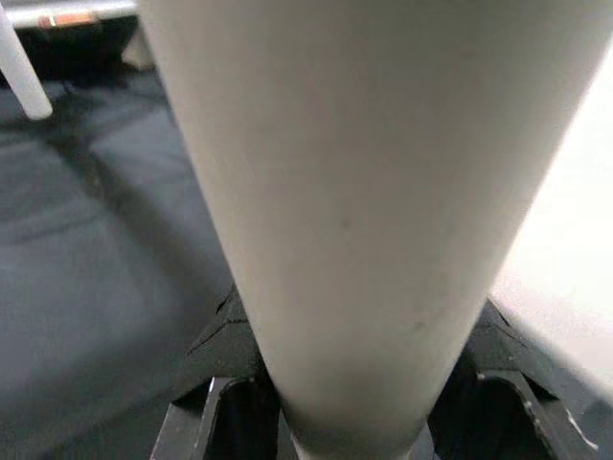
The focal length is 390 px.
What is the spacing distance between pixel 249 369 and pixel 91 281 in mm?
222

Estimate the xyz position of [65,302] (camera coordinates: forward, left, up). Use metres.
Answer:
(0.231, 0.144, -0.046)

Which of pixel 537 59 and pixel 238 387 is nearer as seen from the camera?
pixel 537 59

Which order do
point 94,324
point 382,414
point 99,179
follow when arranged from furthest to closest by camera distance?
point 99,179, point 94,324, point 382,414

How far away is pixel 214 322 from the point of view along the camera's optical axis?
0.233 feet

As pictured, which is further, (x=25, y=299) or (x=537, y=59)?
(x=25, y=299)

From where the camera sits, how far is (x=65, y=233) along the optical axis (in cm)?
27.3

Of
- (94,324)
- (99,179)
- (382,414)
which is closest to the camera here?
(382,414)

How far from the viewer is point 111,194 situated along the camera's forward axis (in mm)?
308

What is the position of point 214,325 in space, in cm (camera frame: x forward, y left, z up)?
(7.0, 1.7, -1.8)

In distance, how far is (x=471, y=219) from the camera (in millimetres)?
44

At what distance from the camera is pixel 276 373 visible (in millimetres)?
60

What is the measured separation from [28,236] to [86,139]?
13.6 centimetres

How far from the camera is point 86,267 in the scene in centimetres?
25.1

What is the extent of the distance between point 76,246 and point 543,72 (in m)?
0.292

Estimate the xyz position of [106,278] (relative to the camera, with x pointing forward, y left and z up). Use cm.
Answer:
(24.5, 12.7, -3.3)

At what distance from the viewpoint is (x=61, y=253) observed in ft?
0.849

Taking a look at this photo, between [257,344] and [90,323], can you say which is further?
[90,323]

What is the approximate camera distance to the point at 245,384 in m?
0.060

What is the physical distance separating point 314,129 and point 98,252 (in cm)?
26.6

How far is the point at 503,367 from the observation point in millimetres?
61

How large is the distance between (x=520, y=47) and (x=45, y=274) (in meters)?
0.285
